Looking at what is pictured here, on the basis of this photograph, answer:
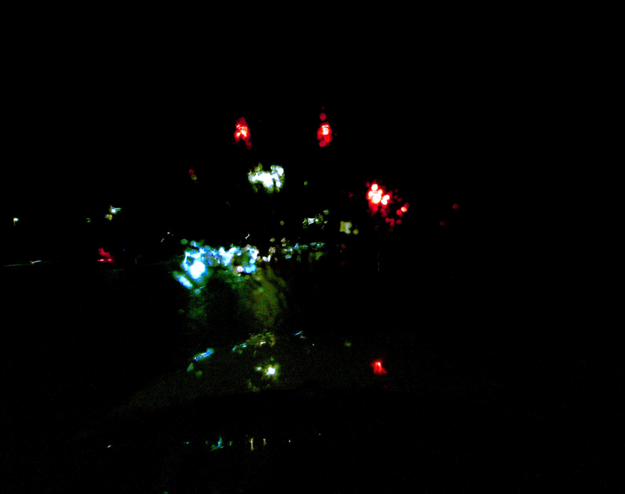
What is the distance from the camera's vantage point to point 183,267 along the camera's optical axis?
2467 cm

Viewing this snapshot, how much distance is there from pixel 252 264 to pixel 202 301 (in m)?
13.5

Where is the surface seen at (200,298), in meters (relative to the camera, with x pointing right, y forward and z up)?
(-3.51, 7.01, -1.57)

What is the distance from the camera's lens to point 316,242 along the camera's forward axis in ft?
232

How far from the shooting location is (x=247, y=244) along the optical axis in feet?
64.6

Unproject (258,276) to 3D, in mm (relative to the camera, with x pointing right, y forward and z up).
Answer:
(-2962, 11888, -1550)

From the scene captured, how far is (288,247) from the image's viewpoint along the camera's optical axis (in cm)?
5734

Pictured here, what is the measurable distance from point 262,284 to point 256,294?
6.04ft

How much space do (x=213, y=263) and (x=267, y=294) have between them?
43.7 feet

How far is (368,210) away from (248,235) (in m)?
12.9

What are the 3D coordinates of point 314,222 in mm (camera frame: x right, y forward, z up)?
(-691, 70543, 6963)

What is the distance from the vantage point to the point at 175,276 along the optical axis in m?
12.8

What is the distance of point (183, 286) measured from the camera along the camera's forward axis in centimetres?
916

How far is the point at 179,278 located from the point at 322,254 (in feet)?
197

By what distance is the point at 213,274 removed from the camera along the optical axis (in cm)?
1881

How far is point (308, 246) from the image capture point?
7085cm

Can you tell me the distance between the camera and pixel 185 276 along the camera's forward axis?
12.6 meters
